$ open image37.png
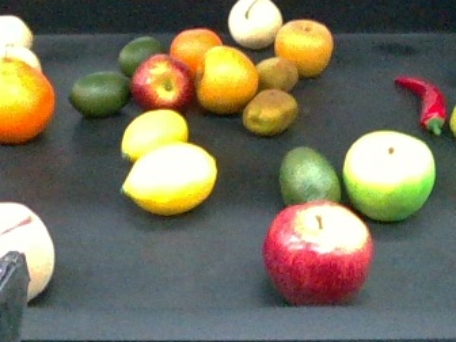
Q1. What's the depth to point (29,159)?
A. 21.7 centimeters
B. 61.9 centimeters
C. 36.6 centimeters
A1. B

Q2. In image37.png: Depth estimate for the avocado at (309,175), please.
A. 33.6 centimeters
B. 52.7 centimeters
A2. B

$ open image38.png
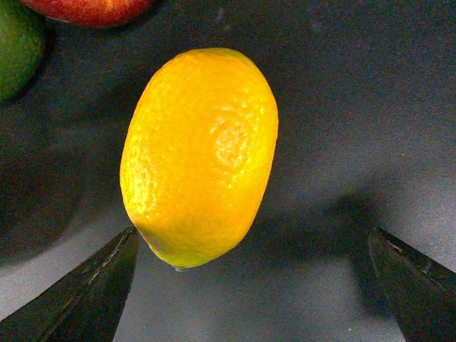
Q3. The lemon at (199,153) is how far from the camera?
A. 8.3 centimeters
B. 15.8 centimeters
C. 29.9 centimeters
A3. A

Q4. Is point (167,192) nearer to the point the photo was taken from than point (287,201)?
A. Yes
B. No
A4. A

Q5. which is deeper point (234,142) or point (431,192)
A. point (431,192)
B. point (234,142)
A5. A

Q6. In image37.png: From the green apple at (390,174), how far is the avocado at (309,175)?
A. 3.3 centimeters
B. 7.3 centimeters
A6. B

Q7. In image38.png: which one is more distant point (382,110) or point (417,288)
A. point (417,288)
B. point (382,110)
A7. B

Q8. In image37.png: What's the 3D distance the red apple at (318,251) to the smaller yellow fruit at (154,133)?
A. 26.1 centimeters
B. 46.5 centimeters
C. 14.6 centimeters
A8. A

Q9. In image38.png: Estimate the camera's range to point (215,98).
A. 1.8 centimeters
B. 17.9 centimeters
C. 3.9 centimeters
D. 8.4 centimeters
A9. D

